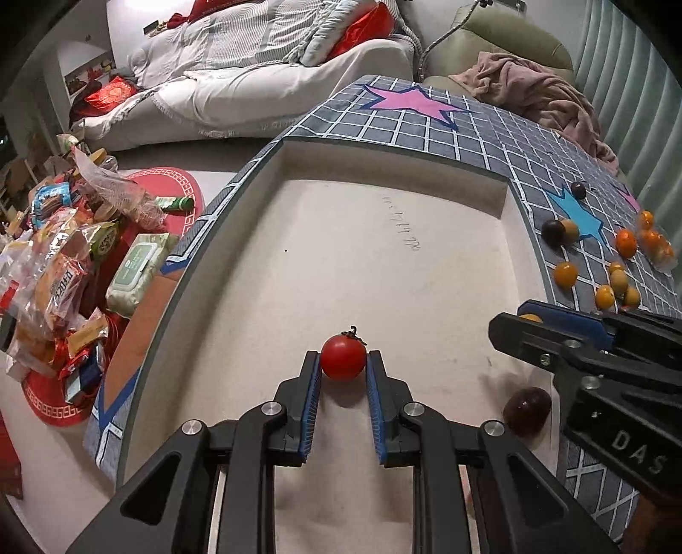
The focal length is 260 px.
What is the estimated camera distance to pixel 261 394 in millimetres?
123

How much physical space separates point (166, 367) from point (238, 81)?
1.240m

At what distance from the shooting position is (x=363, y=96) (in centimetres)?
35.7

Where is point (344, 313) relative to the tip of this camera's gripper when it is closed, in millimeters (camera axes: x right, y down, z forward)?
(0, -22, 18)

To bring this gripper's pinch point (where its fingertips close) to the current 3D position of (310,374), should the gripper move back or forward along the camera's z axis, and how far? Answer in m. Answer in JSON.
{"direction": "back", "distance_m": 0.031}

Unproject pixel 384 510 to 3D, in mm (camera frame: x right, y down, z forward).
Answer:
(20, 106, 93)

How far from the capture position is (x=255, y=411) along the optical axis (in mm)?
76

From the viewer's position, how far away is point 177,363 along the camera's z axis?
117 mm

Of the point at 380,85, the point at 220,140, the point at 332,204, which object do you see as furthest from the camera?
the point at 220,140

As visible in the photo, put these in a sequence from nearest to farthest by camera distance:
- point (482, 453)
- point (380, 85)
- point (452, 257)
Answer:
1. point (482, 453)
2. point (452, 257)
3. point (380, 85)

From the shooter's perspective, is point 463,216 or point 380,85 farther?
point 380,85

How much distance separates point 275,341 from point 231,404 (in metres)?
0.043

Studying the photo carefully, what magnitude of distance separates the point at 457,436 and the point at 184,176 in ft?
2.476

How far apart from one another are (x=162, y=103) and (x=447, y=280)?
1618 millimetres

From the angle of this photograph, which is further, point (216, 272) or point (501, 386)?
point (216, 272)

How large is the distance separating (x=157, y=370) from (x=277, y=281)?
0.089m

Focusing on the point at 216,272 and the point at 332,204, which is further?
the point at 332,204

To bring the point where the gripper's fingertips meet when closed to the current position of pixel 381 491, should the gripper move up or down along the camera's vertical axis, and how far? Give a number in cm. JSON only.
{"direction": "down", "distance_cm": 6.1}

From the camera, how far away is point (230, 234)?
15.8 cm

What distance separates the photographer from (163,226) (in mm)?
450

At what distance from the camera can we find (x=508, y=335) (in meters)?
0.104

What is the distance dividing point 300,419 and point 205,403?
0.076 metres

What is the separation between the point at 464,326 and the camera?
14.6 cm

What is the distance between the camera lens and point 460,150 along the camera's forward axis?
269mm

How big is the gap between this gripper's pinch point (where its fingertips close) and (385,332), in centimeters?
2.9

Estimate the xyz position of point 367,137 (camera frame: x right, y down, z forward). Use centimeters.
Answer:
(2.7, -17.9, 26.9)

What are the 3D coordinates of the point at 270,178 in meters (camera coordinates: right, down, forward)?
(-0.060, -0.092, 0.194)
